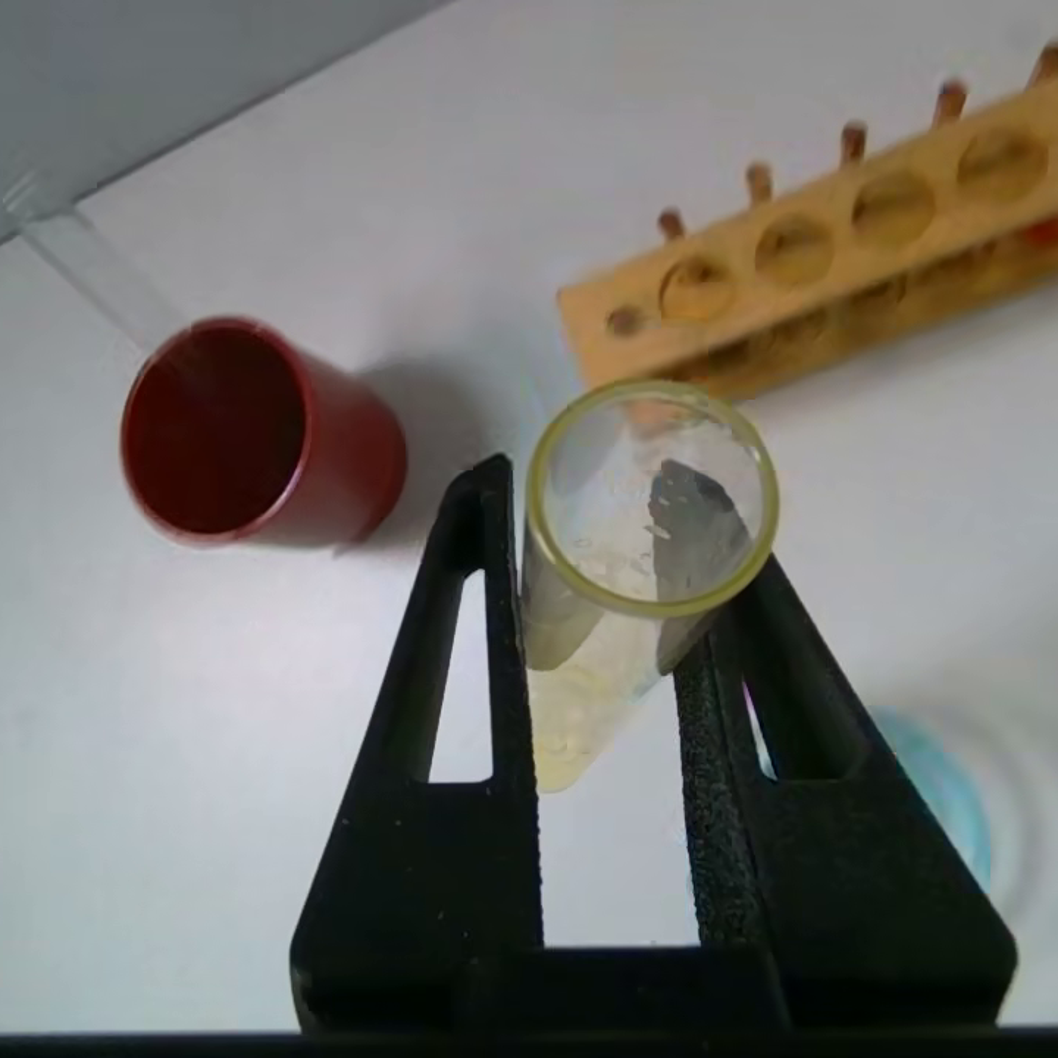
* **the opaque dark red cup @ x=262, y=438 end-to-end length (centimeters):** 11
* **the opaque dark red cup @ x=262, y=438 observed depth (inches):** 16
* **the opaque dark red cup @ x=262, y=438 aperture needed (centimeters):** 8
